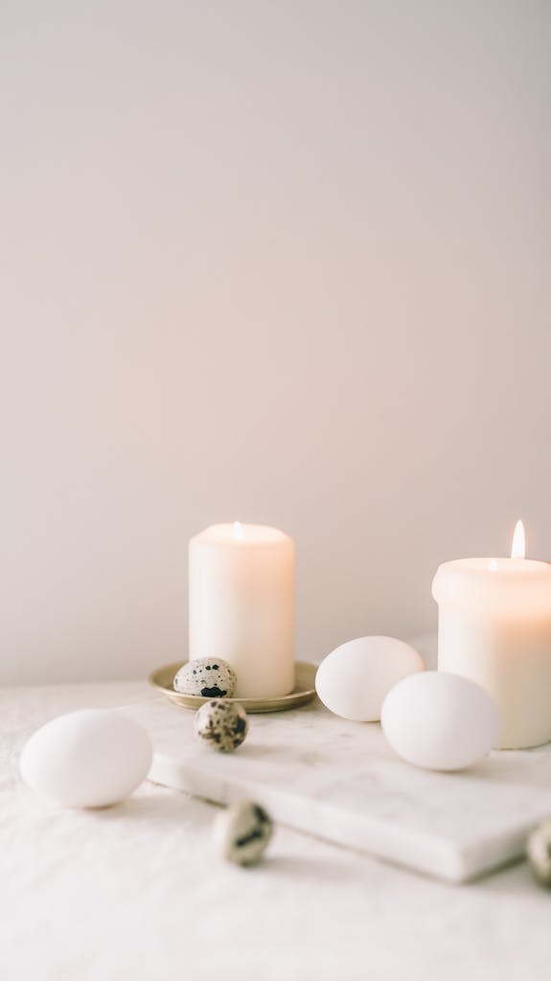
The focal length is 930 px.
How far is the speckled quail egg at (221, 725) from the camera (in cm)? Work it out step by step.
Edge pixels: (221, 698), (221, 753)
True size ≈ 3.9 cm
Size in pixels = 753 - 698 = 55 px
Distance from the camera = focal length * true size / size in pixels = 930 * 3.9 / 55 = 65.9 cm
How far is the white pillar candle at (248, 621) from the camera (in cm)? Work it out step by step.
Edge pixels: (244, 522), (244, 698)
True size ≈ 15.3 cm
Size in pixels = 698 - 522 = 176 px
Distance from the camera = focal length * true size / size in pixels = 930 * 15.3 / 176 = 80.8 cm
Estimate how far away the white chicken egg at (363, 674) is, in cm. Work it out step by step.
Edge pixels: (396, 639), (330, 712)
True size ≈ 7.7 cm
Size in pixels = sqrt((396 - 330)^2 + (712 - 639)^2) = 98 px
Distance from the camera = focal length * true size / size in pixels = 930 * 7.7 / 98 = 73.1 cm
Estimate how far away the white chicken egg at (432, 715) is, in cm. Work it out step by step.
Edge pixels: (380, 722), (498, 722)
True size ≈ 7.6 cm
Size in pixels = 498 - 380 = 118 px
Distance from the camera = focal length * true size / size in pixels = 930 * 7.6 / 118 = 59.9 cm
